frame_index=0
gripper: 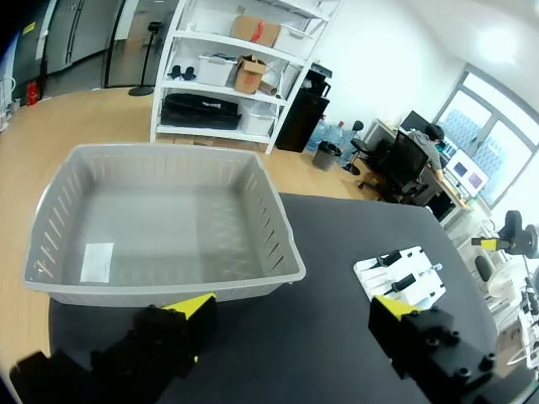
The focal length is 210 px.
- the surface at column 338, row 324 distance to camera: 25.7 centimetres
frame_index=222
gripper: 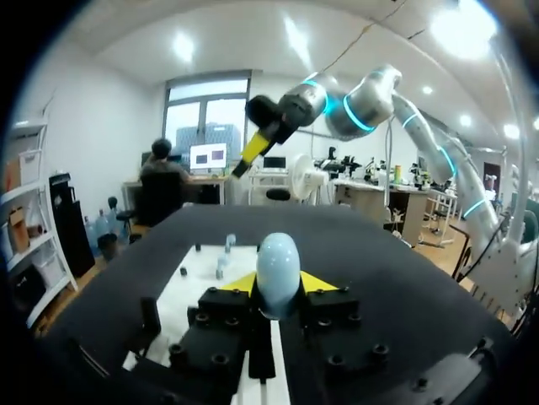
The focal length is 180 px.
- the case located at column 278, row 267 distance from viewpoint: 9.1 centimetres
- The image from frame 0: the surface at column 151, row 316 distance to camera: 6.6 centimetres
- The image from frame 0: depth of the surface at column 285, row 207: 41.2 centimetres
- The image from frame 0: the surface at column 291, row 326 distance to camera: 23.8 centimetres
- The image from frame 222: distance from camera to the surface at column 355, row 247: 35.6 centimetres
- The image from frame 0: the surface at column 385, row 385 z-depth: 18.8 centimetres
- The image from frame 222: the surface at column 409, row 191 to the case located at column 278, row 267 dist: 183.7 centimetres
